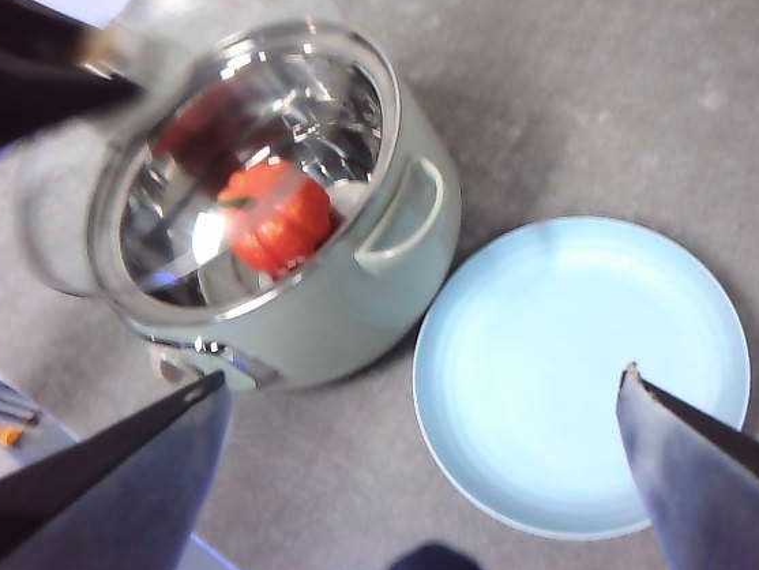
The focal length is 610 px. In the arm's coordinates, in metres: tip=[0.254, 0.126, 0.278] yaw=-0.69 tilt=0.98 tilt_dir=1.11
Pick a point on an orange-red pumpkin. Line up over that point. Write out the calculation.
Orange-red pumpkin: pixel (281, 220)
Spot straight below the gripper: (570, 559)
Error right in the picture: about -0.149 m
Error up in the picture: about 0.192 m
Picture right, in the arm's axes = (cos(yaw), sin(yaw)) = (cos(-0.69), sin(-0.69)) = (0.771, -0.637)
Picture up, in the arm's axes = (-sin(yaw), cos(yaw)) = (0.637, 0.771)
Move = error right * picture right + error up * picture up = -0.149 * (0.771, -0.637) + 0.192 * (0.637, 0.771) = (0.007, 0.243) m
New position = tip + move = (0.254, 0.126) + (0.007, 0.243) = (0.261, 0.369) m
Length of the move = sqrt(0.007^2 + 0.243^2) = 0.243 m
Lined up before moving (within 0.02 m)? 0.243 >= 0.02, so no
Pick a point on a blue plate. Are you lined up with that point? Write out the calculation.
Blue plate: pixel (578, 372)
Spot straight below the gripper: (570, 559)
Error right in the picture: about 0.019 m
Error up in the picture: about 0.105 m
Picture right, in the arm's axes = (cos(yaw), sin(yaw)) = (cos(-0.69), sin(-0.69)) = (0.771, -0.637)
Picture up, in the arm's axes = (-sin(yaw), cos(yaw)) = (0.637, 0.771)
Move = error right * picture right + error up * picture up = 0.019 * (0.771, -0.637) + 0.105 * (0.637, 0.771) = (0.082, 0.069) m
New position = tip + move = (0.254, 0.126) + (0.082, 0.069) = (0.336, 0.195) m
Length of the move = sqrt(0.082^2 + 0.069^2) = 0.107 m
Lined up (within 0.02 m)? 0.107 >= 0.02, so no
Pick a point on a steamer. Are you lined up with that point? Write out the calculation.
Steamer: pixel (375, 285)
Spot straight below the gripper: (570, 559)
Error right in the picture: about -0.088 m
Error up in the picture: about 0.141 m
Picture right, in the arm's axes = (cos(yaw), sin(yaw)) = (cos(-0.69), sin(-0.69)) = (0.771, -0.637)
Picture up, in the arm's axes = (-sin(yaw), cos(yaw)) = (0.637, 0.771)
Move = error right * picture right + error up * picture up = -0.088 * (0.771, -0.637) + 0.141 * (0.637, 0.771) = (0.022, 0.165) m
New position = tip + move = (0.254, 0.126) + (0.022, 0.165) = (0.276, 0.291) m
Length of the move = sqrt(0.022^2 + 0.165^2) = 0.166 m
Lined up (within 0.02 m)? 0.166 >= 0.02, so no
